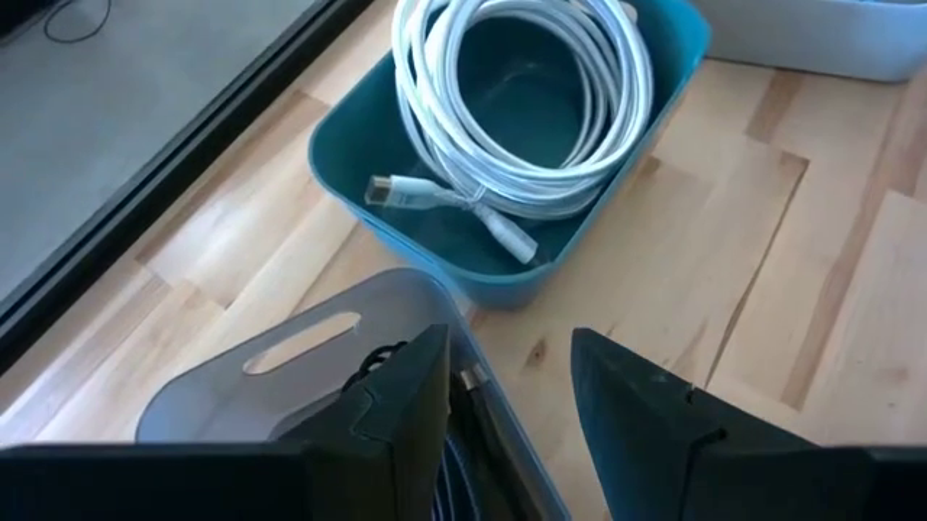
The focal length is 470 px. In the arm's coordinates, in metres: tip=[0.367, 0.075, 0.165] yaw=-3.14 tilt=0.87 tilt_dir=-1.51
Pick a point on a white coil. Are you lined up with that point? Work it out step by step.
White coil: at (523, 87)
Where the gripper would land if lowered vertically: (507, 446)
Error right in the image ≈ 0.021 m
Error up in the image ≈ 0.246 m
Image right, in the arm's axes = (cos(yaw), sin(yaw)) = (cos(-3.14), sin(-3.14)) = (-1.000, -0.002)
Image up, in the arm's axes = (-sin(yaw), cos(yaw)) = (0.002, -1.000)
Move = error right × image right + error up × image up = 0.021 × (-1.000, -0.002) + 0.246 × (0.002, -1.000) = (-0.021, -0.246) m
Target = tip + move = (0.367, 0.075) + (-0.021, -0.246) = (0.346, -0.171) m
Length of the move = √((-0.021)² + (-0.246)²) = 0.247 m
Lined up (within 0.02 m)? 0.247 ≥ 0.02, so no
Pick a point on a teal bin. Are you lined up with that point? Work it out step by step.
Teal bin: at (348, 159)
Where the gripper would land if lowered vertically: (507, 446)
Error right in the image ≈ -0.084 m
Error up in the image ≈ 0.145 m
Image right, in the arm's axes = (cos(yaw), sin(yaw)) = (cos(-3.14), sin(-3.14)) = (-1.000, -0.002)
Image up, in the arm's axes = (-sin(yaw), cos(yaw)) = (0.002, -1.000)
Move = error right × image right + error up × image up = -0.084 × (-1.000, -0.002) + 0.145 × (0.002, -1.000) = (0.084, -0.145) m
Target = tip + move = (0.367, 0.075) + (0.084, -0.145) = (0.451, -0.070) m
Length of the move = √(0.084² + (-0.145)²) = 0.168 m
Lined up (within 0.02 m)? 0.168 ≥ 0.02, so no
